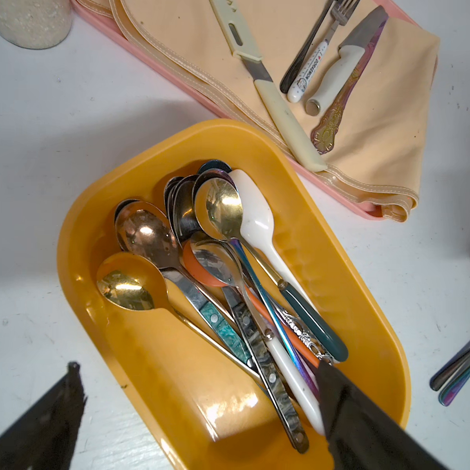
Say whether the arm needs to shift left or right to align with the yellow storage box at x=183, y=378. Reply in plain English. In the photo, the yellow storage box at x=183, y=378 is found to the left of the gripper.
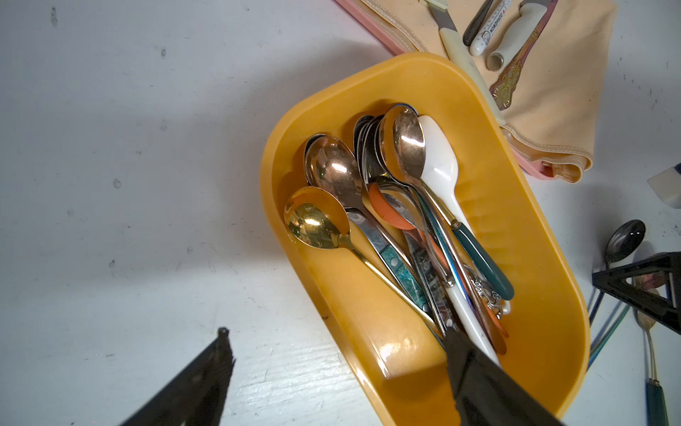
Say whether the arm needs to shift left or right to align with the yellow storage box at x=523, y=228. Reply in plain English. In the photo, the yellow storage box at x=523, y=228 is found to the right of the gripper.
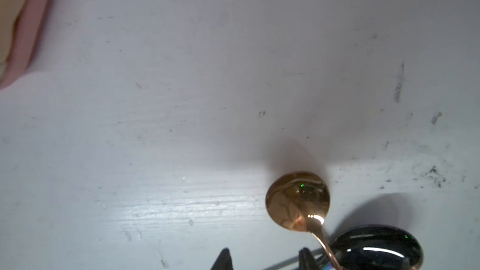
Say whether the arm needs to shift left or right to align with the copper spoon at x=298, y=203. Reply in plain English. In the photo, the copper spoon at x=298, y=203 is found to the right of the gripper.
